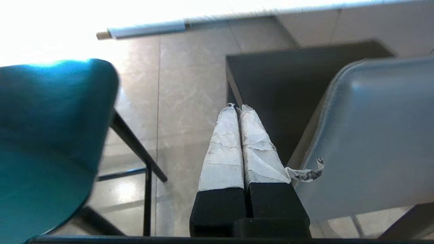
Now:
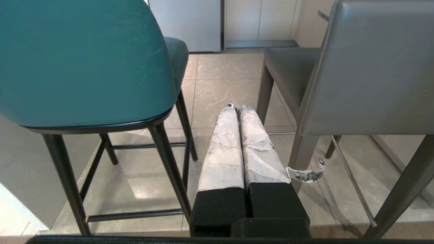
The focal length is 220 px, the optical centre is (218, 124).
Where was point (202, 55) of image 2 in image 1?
[165, 35]
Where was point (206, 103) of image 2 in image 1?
[173, 101]
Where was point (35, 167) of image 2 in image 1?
out of view
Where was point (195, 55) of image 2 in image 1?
[156, 37]
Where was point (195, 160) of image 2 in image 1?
[164, 181]
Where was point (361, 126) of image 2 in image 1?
[370, 208]
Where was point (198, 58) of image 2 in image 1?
[160, 41]
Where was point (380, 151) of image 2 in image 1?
hidden
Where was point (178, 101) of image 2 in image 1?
[124, 133]
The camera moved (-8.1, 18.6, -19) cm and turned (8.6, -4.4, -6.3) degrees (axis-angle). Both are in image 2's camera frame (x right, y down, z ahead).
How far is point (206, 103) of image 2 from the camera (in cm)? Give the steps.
In image 1: (173, 101)
Lens distortion: small
Corrected for the turn = (173, 101) rotated by (-8.6, 4.4, 6.3) degrees = (192, 130)
Shift in y = 130 - 103 = 27 px
Pixels from centre = 130 - 124 = 6 px
Depth = (focal length * move down - pixels from centre * move ahead) / shift = (220 * 18.6 - 6 * (-19)) / 27 = (4092 - (-114)) / 27 = 4206 / 27 = 155.8 cm
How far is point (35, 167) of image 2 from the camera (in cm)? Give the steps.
In image 1: out of view, so can't triangulate
Depth by eye ≈ 79.4 cm
